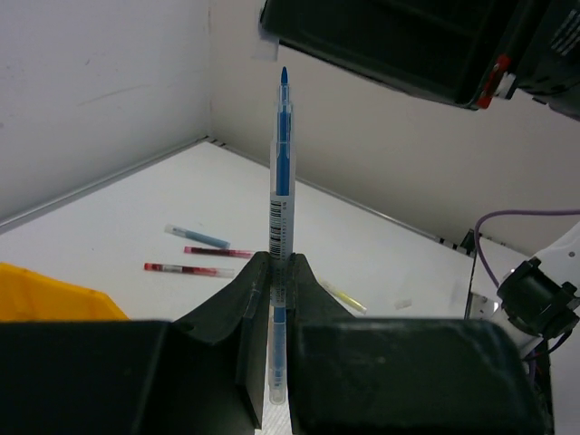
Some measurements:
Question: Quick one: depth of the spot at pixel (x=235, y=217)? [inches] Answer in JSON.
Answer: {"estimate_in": 27.1}

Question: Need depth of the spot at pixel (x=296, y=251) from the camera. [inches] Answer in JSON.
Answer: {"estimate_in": 25.4}

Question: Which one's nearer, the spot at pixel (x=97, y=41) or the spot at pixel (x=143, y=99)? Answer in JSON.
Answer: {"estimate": "spot at pixel (x=97, y=41)"}

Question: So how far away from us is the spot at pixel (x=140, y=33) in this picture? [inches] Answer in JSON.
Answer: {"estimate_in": 27.7}

